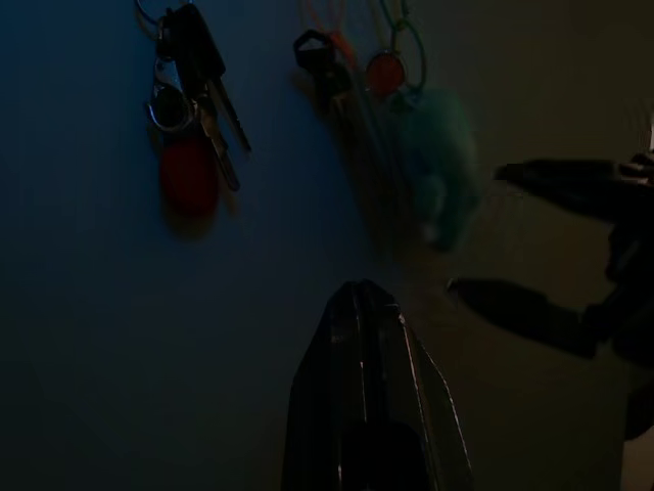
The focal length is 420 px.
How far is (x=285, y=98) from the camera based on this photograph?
22.7 cm

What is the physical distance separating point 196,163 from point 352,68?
110 millimetres

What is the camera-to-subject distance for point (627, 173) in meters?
0.19

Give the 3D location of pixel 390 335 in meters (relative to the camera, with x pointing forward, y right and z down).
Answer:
(0.083, 0.012, 0.018)

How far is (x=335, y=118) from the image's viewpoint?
0.24 metres

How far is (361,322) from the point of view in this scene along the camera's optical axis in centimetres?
8.5

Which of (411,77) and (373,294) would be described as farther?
(411,77)

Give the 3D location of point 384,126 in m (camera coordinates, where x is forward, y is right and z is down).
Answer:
(0.254, 0.033, -0.073)

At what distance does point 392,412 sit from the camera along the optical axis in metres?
0.07

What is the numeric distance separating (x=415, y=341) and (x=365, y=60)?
207 millimetres

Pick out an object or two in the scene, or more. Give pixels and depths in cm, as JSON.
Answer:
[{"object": "keys", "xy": [189, 113], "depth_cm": 19.0}]

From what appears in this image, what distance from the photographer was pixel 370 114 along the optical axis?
0.25 m

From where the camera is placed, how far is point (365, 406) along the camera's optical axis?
6.8cm

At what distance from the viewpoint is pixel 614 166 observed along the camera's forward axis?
19.1 cm

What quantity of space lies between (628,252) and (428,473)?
18.9 cm

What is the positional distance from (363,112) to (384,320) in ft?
0.62
